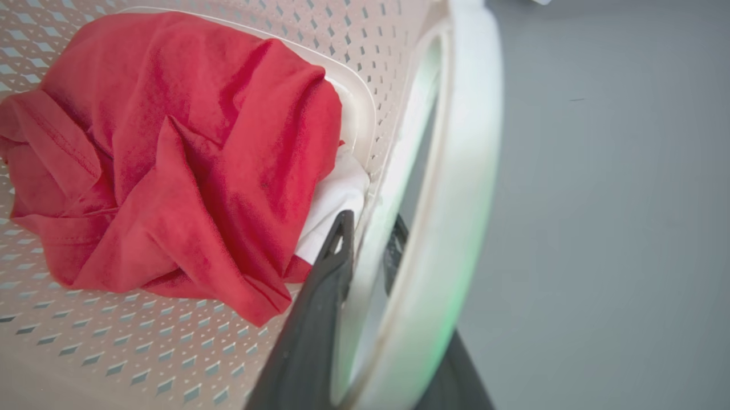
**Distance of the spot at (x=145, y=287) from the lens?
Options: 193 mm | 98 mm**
193 mm

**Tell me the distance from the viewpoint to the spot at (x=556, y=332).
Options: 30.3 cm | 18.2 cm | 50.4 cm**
30.3 cm

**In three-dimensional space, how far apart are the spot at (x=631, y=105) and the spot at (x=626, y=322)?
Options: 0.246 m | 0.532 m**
0.246 m

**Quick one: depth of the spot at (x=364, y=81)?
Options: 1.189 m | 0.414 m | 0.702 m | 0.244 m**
0.244 m

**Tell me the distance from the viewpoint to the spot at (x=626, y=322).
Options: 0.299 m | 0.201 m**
0.299 m

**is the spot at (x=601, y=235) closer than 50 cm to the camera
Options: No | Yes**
Yes

